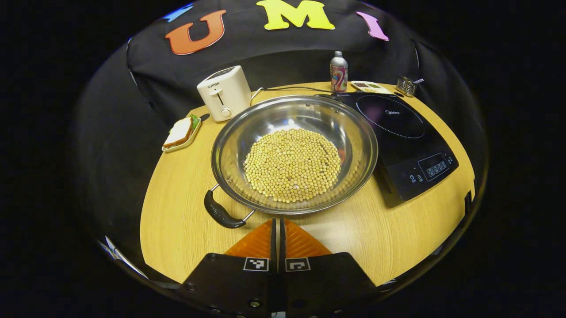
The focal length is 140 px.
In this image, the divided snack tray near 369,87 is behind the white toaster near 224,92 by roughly 0.08 metres.
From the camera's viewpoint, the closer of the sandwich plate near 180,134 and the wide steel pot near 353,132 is the wide steel pot.
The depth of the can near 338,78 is 0.37 metres.
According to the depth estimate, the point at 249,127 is 0.28 metres from the camera.
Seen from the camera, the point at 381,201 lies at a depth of 0.18 metres.
